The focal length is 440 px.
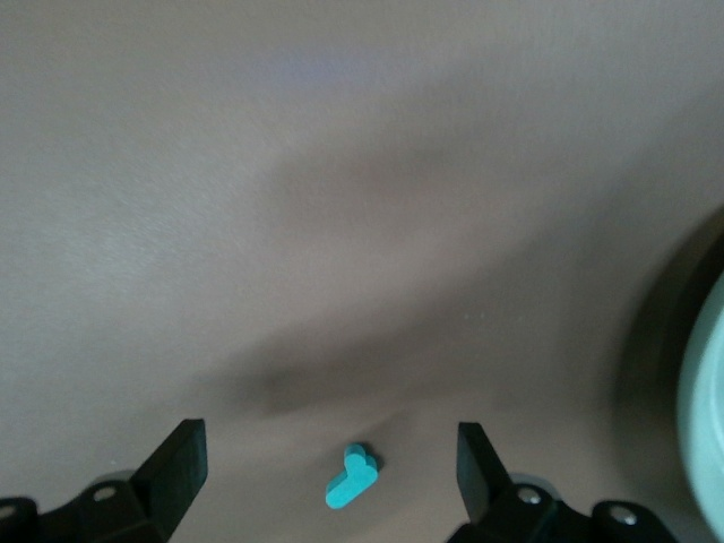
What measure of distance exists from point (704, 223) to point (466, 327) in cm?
10.0

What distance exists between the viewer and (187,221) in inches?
6.42

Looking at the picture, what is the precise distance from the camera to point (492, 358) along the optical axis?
0.177 meters

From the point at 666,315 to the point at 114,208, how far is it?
218 millimetres

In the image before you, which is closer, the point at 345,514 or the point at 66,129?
the point at 66,129

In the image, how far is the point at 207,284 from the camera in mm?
168

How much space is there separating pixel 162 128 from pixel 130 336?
0.081m

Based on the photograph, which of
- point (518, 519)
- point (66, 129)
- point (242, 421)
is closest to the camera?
point (518, 519)

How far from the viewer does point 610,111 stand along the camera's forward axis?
0.521 ft

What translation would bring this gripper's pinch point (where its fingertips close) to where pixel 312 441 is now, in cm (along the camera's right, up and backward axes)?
(-1.1, -1.1, -1.8)

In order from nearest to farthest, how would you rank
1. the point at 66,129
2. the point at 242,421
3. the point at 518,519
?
the point at 518,519, the point at 66,129, the point at 242,421

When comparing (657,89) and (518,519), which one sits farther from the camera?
(657,89)

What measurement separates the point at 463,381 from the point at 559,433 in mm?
48

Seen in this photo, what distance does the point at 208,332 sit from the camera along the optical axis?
17.2cm

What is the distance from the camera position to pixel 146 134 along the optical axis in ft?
0.514

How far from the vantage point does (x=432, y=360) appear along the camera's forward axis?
0.176 m

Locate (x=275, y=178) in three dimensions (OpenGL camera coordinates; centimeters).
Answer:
(-3.3, 3.5, -16.1)

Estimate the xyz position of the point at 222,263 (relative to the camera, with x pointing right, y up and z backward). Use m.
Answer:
(-0.054, 0.004, -0.166)

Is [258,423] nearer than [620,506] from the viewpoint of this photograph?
No

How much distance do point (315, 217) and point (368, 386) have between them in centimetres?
7.1

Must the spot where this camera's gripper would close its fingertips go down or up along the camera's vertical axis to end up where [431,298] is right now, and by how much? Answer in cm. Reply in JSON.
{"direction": "up", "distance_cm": 5.0}

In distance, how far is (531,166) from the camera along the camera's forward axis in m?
0.162

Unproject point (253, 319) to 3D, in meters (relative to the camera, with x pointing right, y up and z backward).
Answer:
(-0.043, -0.018, -0.171)

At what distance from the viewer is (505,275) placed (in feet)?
0.557

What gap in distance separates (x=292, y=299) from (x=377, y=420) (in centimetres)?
6.2

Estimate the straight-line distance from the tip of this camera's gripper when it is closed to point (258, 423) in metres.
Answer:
0.037

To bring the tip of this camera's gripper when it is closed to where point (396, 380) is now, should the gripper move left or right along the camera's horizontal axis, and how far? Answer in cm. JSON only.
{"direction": "right", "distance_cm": 2.4}
